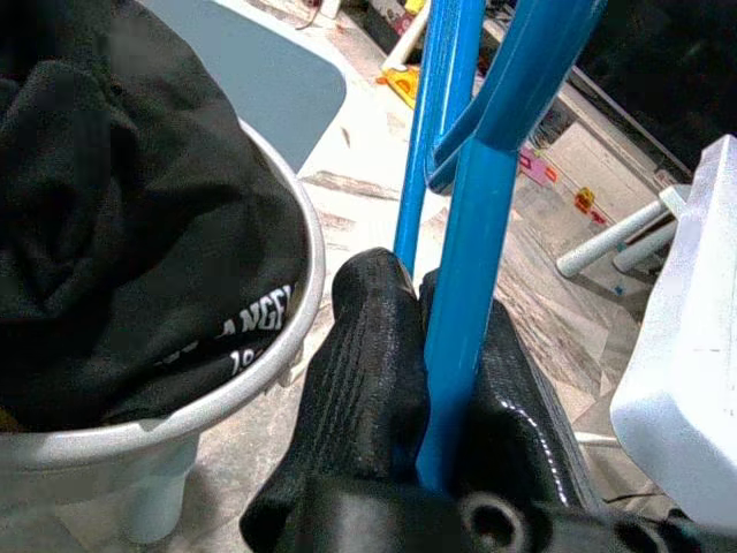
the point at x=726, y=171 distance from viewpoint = 65 centimetres
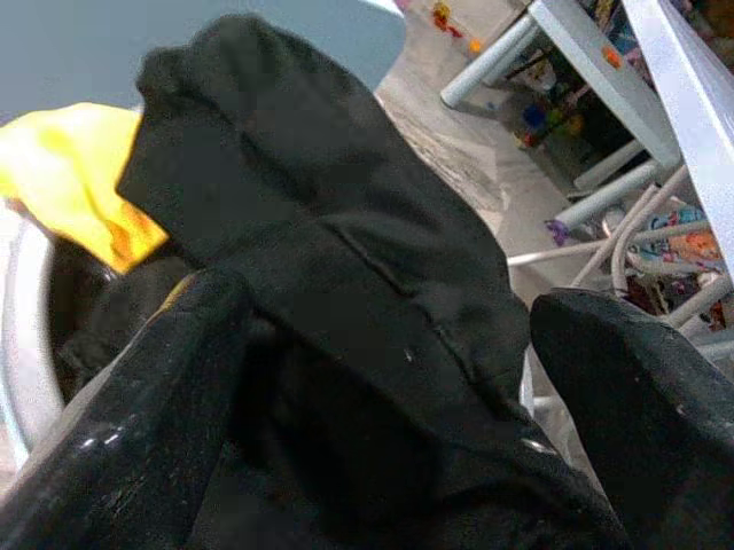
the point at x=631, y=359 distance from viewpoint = 7 centimetres
